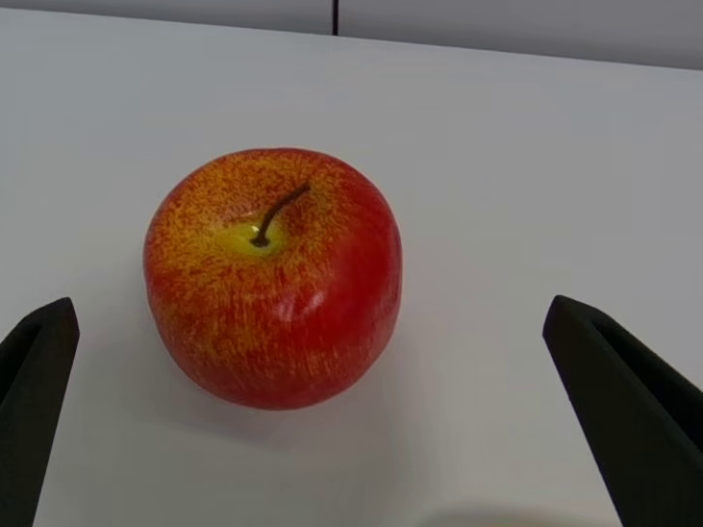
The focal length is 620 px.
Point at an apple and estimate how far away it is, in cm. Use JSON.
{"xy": [273, 278], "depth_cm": 16.8}
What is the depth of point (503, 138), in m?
0.28
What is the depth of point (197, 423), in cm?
22.3
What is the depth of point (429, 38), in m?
0.31
